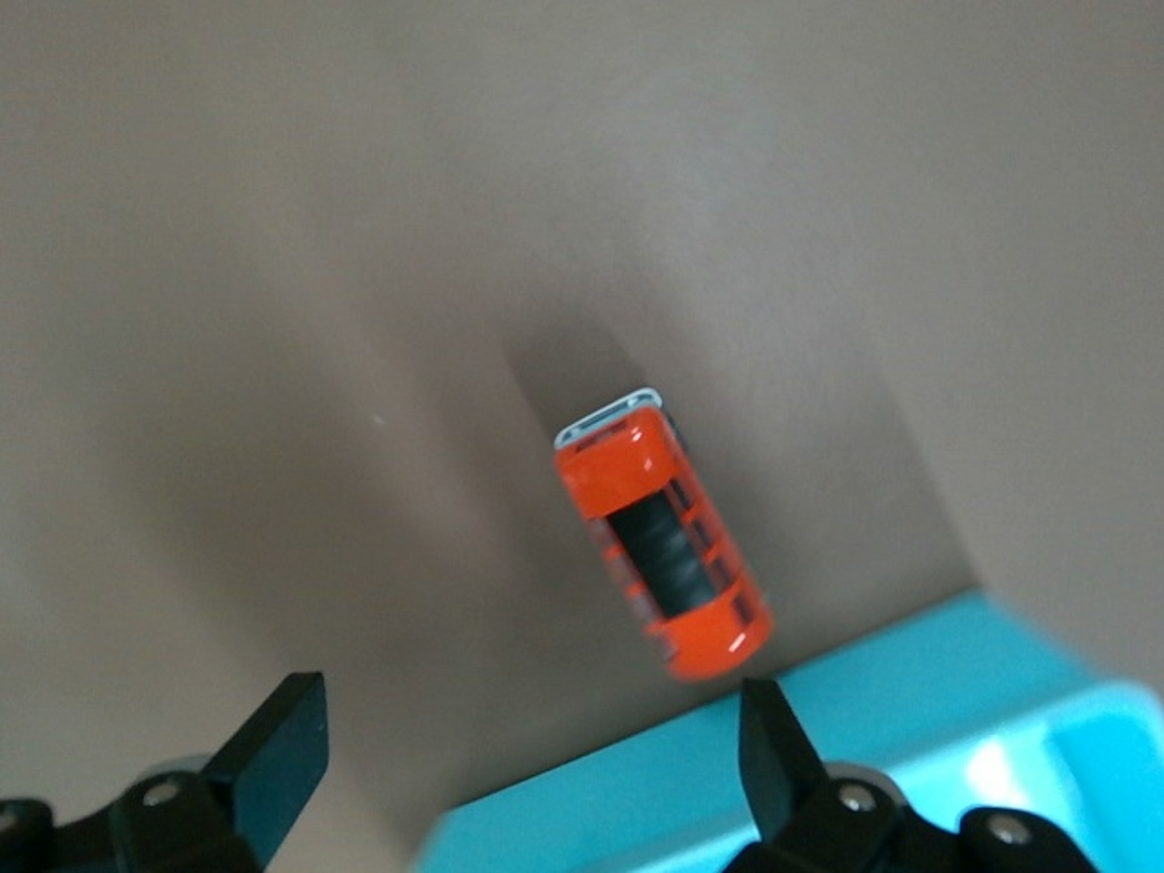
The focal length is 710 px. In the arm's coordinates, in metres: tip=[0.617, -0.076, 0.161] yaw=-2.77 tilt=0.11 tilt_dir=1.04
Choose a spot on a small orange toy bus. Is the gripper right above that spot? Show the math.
Small orange toy bus: at (673, 559)
Spot straight below the gripper: (591, 501)
Error right in the picture ≈ 0.036 m
Error up in the picture ≈ -0.007 m
Picture right, in the arm's axes = (cos(yaw), sin(yaw)) = (cos(-2.77), sin(-2.77)) = (-0.932, -0.363)
Picture up, in the arm's axes = (-sin(yaw), cos(yaw)) = (0.363, -0.932)
Move = error right × picture right + error up × picture up = 0.036 × (-0.932, -0.363) + (-0.007) × (0.363, -0.932) = (-0.036, -0.007) m
New position = tip + move = (0.617, -0.076) + (-0.036, -0.007) = (0.581, -0.083) m
Length of the move = √((-0.036)² + (-0.007)²) = 0.037 m
Lined up (within 0.02 m)? 0.037 ≥ 0.02, so no
